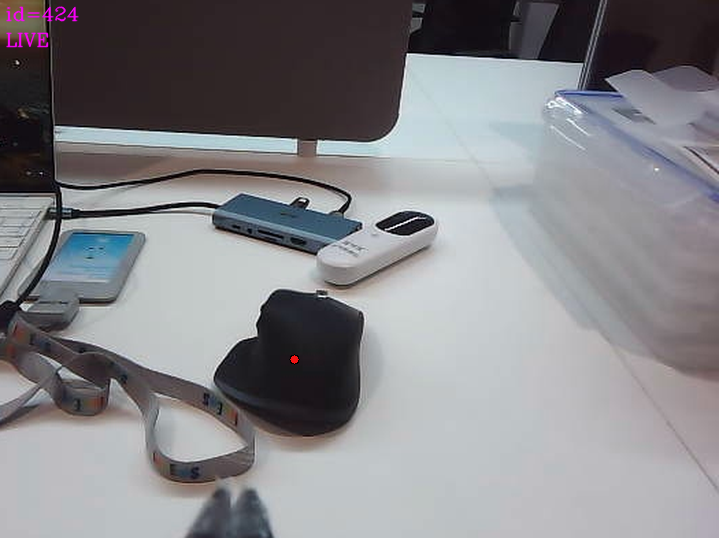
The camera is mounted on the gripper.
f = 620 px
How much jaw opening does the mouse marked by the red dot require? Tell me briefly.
Around 66 millimetres across.

